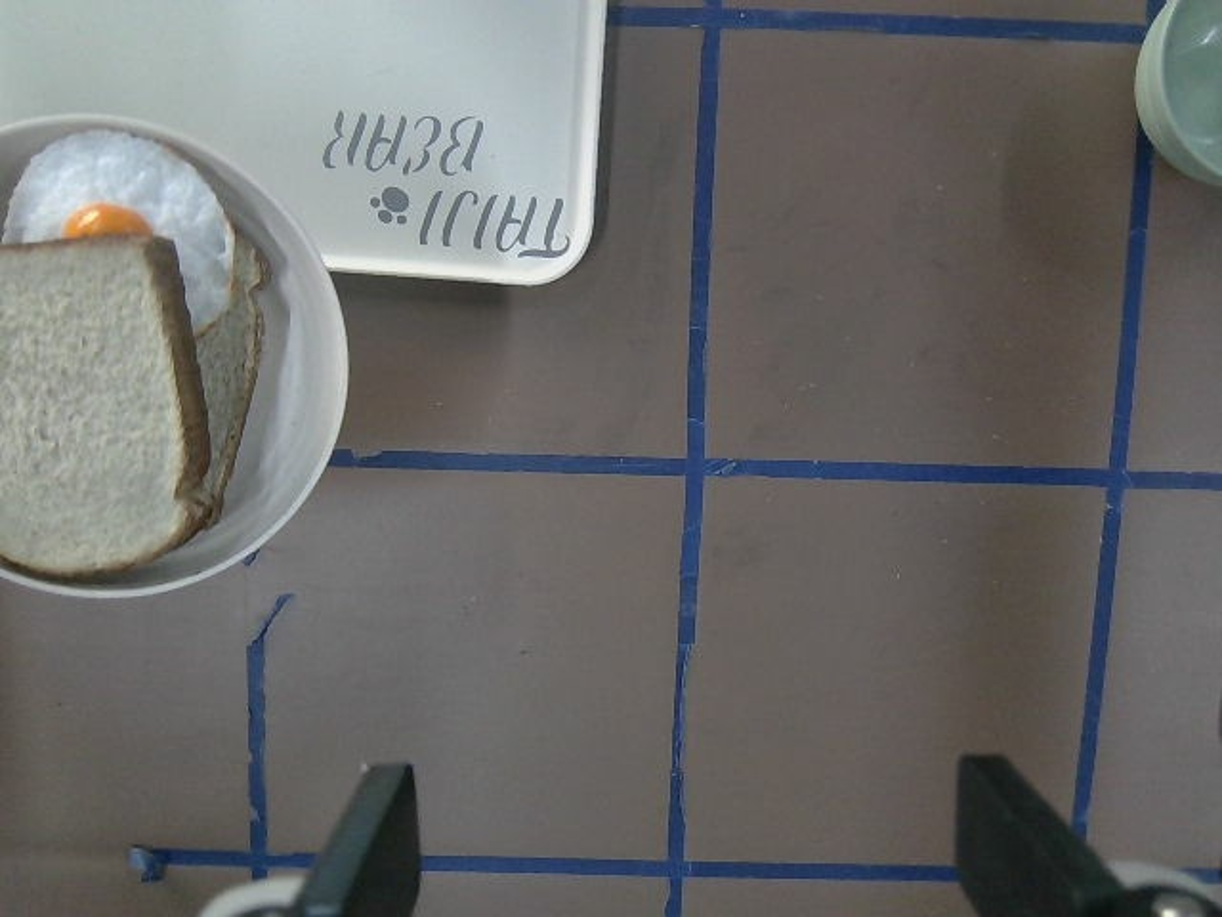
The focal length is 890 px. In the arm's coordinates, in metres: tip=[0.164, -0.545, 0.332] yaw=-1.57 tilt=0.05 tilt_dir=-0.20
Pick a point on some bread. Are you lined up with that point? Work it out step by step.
Bread: pixel (104, 415)
Where the gripper would land: (632, 523)
Error right in the picture ≈ -0.200 m
Error up in the picture ≈ 0.067 m
Picture right, in the arm's axes = (cos(yaw), sin(yaw)) = (cos(-1.57), sin(-1.57)) = (0.001, -1.000)
Picture up, in the arm's axes = (-sin(yaw), cos(yaw)) = (1.000, 0.001)
Move = error right × picture right + error up × picture up = -0.200 × (0.001, -1.000) + 0.067 × (1.000, 0.001) = (0.067, 0.200) m
Target = tip + move = (0.164, -0.545) + (0.067, 0.200) = (0.231, -0.345) m
Length of the move = √(0.067² + 0.200²) = 0.211 m
Lined up (within 0.02 m)? 0.211 ≥ 0.02, so no
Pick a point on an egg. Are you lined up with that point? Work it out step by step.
Egg: pixel (100, 182)
Where the gripper would land: (632, 523)
Error right in the picture ≈ -0.204 m
Error up in the picture ≈ 0.156 m
Picture right, in the arm's axes = (cos(yaw), sin(yaw)) = (cos(-1.57), sin(-1.57)) = (0.001, -1.000)
Picture up, in the arm's axes = (-sin(yaw), cos(yaw)) = (1.000, 0.001)
Move = error right × picture right + error up × picture up = -0.204 × (0.001, -1.000) + 0.156 × (1.000, 0.001) = (0.156, 0.204) m
Target = tip + move = (0.164, -0.545) + (0.156, 0.204) = (0.320, -0.341) m
Length of the move = √(0.156² + 0.204²) = 0.257 m
Lined up (within 0.02 m)? 0.257 ≥ 0.02, so no
